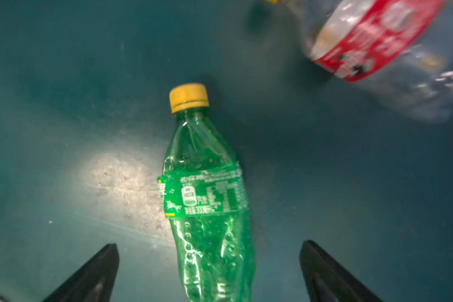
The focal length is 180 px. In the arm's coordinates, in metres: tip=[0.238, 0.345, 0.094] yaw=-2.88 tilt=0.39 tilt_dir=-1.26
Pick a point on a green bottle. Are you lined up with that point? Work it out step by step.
Green bottle: pixel (201, 183)
Going straight down, the gripper lands at: (203, 216)
Gap right in the image ≈ -0.002 m
Gap up in the image ≈ 0.022 m
Image right, in the arm's axes = (cos(yaw), sin(yaw)) = (cos(-2.88), sin(-2.88)) = (-0.966, -0.259)
Image up, in the arm's axes = (-sin(yaw), cos(yaw)) = (0.259, -0.966)
Move = gap right * image right + gap up * image up = -0.002 * (-0.966, -0.259) + 0.022 * (0.259, -0.966) = (0.008, -0.021) m
New position = tip + move = (0.238, 0.345) + (0.008, -0.021) = (0.246, 0.324) m
Length of the move = sqrt(0.008^2 + (-0.021)^2) = 0.022 m
Lined up (within 0.02 m)? 0.022 >= 0.02, so no
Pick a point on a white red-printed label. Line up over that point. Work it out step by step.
White red-printed label: pixel (398, 17)
Going straight down, the gripper lands at: (203, 216)
Gap right in the image ≈ 0.105 m
Gap up in the image ≈ 0.116 m
Image right, in the arm's axes = (cos(yaw), sin(yaw)) = (cos(-2.88), sin(-2.88)) = (-0.966, -0.259)
Image up, in the arm's axes = (-sin(yaw), cos(yaw)) = (0.259, -0.966)
Move = gap right * image right + gap up * image up = 0.105 * (-0.966, -0.259) + 0.116 * (0.259, -0.966) = (-0.071, -0.139) m
New position = tip + move = (0.238, 0.345) + (-0.071, -0.139) = (0.167, 0.206) m
Length of the move = sqrt((-0.071)^2 + (-0.139)^2) = 0.156 m
Lined up to begin with (within 0.02 m)? 0.156 >= 0.02, so no
